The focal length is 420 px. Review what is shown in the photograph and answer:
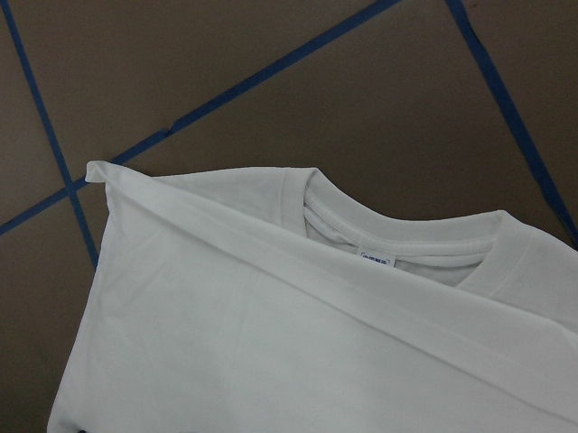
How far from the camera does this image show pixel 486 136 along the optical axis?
1.009ft

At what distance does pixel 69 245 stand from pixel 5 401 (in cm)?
18.8

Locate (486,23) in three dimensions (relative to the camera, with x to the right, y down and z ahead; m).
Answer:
(0.145, -0.142, 0.309)

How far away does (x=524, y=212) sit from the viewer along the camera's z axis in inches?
11.77

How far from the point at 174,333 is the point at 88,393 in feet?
0.383

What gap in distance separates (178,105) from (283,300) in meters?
0.202

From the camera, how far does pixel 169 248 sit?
0.383 metres

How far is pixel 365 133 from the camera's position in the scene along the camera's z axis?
33.4 cm

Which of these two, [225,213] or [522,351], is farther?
[225,213]

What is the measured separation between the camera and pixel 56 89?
16.89 inches

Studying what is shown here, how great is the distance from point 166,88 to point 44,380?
32.0cm

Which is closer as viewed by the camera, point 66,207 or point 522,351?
point 522,351

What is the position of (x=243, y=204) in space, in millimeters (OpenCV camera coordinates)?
(-41, -9, 363)

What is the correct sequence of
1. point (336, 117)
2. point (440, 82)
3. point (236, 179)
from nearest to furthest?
point (440, 82)
point (336, 117)
point (236, 179)

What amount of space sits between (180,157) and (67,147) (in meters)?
0.132

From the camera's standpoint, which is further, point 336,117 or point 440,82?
point 336,117

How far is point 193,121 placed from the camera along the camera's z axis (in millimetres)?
380

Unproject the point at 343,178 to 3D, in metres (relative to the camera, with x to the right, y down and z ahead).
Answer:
(0.043, -0.030, 0.340)

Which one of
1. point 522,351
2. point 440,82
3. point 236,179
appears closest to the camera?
point 522,351

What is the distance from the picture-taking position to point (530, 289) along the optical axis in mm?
296

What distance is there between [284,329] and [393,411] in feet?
0.345

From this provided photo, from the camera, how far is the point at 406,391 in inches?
12.59

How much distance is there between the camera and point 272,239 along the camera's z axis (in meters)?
0.354
